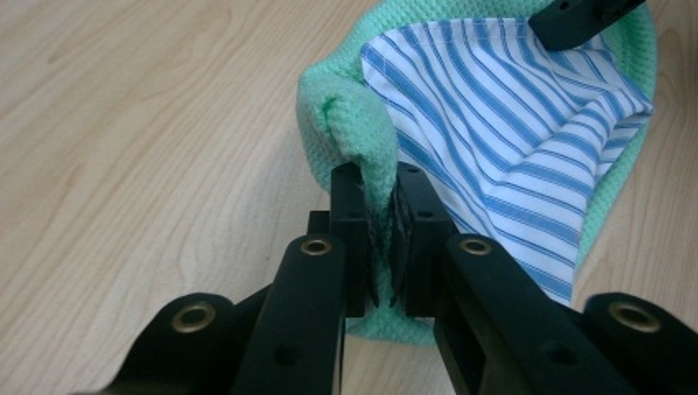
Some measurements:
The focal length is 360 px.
(1) Please compute the straight-line distance between the green waffle cloth at (351, 124) and pixel (165, 183).
Solution: ~11.6 cm
(2) Please compute the straight-line distance between pixel (451, 111) and pixel (410, 144).
Solution: ~2.5 cm
(3) Please compute the straight-line distance between pixel (224, 254) and pixel (336, 353).
Solution: ~11.7 cm
(4) Please compute the straight-line distance between pixel (40, 195) and pixel (232, 22).
Solution: ~13.4 cm
(5) Estimate how far from the lens the green waffle cloth at (351, 124) is.
Solution: ~9.4 cm
